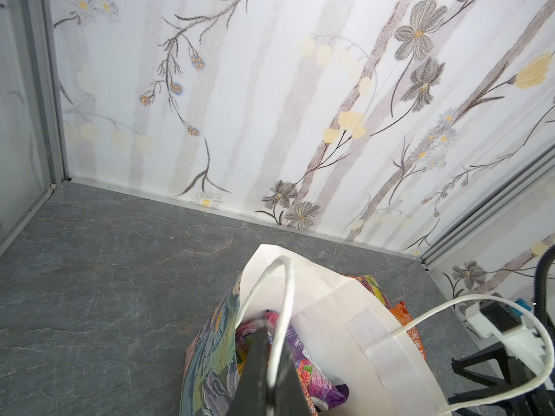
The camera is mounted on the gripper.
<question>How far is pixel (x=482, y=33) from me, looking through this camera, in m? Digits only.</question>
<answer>0.477</answer>
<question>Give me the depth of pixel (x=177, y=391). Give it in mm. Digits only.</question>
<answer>326</answer>
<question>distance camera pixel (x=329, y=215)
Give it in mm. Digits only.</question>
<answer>732</answer>
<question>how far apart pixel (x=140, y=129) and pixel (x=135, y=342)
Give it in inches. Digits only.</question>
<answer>14.6</answer>
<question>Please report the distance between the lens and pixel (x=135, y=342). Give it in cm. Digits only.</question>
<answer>34.2</answer>
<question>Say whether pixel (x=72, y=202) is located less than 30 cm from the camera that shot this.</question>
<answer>no</answer>
